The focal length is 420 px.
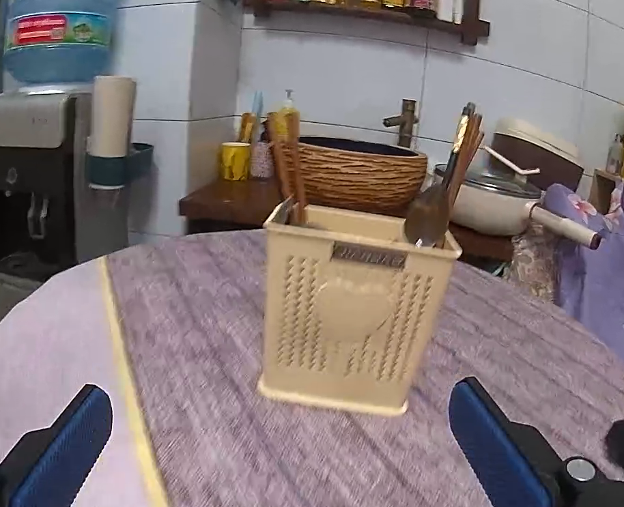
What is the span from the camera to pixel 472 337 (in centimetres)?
48.7

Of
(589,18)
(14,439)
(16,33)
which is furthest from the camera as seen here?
(589,18)

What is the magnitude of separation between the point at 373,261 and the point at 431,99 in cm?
112.2

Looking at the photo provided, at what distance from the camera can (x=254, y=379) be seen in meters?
0.367

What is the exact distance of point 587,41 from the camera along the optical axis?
109.8cm

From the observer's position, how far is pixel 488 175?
3.202ft

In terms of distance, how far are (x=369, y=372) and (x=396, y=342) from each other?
1.42 inches

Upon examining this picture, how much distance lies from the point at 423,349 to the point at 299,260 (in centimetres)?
12.3

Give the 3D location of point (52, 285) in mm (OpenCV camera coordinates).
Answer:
(-329, 39, 459)

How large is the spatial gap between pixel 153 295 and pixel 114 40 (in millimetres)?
765

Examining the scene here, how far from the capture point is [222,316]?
46.4 cm

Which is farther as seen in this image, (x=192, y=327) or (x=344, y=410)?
(x=192, y=327)

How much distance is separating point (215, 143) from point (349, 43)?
0.532 metres

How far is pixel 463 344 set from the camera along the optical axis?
47.0 cm

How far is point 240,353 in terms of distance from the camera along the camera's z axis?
1.323ft

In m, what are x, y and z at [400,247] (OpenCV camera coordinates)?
(0.062, -0.004, 0.287)

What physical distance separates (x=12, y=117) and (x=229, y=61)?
0.677 m

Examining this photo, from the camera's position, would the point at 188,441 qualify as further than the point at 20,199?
No

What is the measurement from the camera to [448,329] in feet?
1.645

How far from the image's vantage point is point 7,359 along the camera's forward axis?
0.318 m

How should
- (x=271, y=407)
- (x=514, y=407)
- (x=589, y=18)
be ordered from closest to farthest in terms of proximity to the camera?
(x=271, y=407) → (x=514, y=407) → (x=589, y=18)

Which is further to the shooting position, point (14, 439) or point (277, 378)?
point (277, 378)

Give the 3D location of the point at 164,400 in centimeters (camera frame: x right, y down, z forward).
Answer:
(-12.2, 12.3, 32.0)
